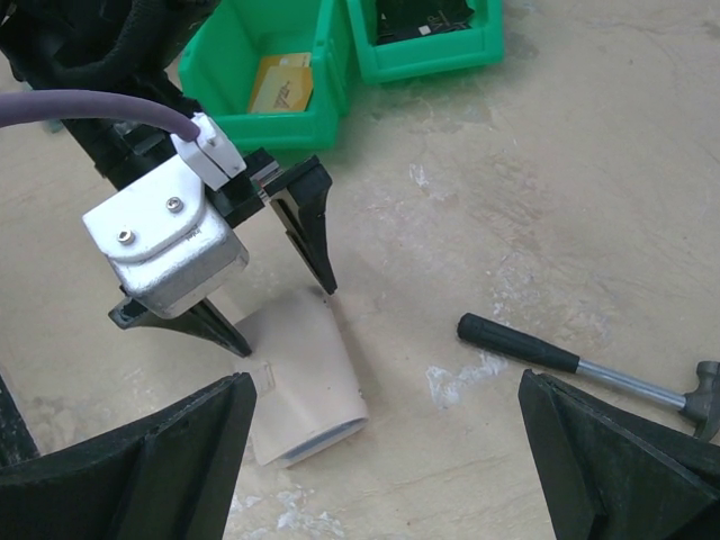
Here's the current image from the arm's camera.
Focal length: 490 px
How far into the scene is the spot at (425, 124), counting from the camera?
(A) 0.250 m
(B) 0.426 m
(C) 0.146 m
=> (B) 0.426 m
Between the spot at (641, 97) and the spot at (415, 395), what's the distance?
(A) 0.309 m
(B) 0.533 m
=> (A) 0.309 m
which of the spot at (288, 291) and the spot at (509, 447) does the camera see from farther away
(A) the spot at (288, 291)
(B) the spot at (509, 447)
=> (A) the spot at (288, 291)
